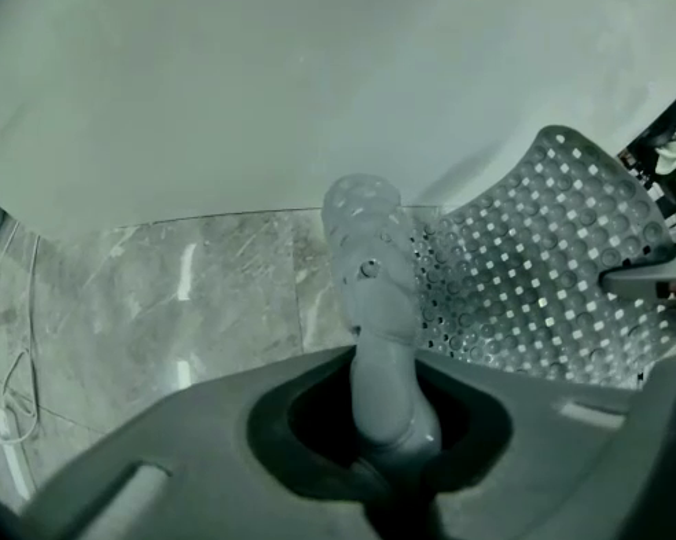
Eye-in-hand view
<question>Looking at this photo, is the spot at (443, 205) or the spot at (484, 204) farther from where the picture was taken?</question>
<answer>spot at (443, 205)</answer>
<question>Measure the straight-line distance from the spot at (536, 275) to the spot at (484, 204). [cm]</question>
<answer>11.4</answer>
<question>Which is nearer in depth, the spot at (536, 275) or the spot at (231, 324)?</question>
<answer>spot at (536, 275)</answer>
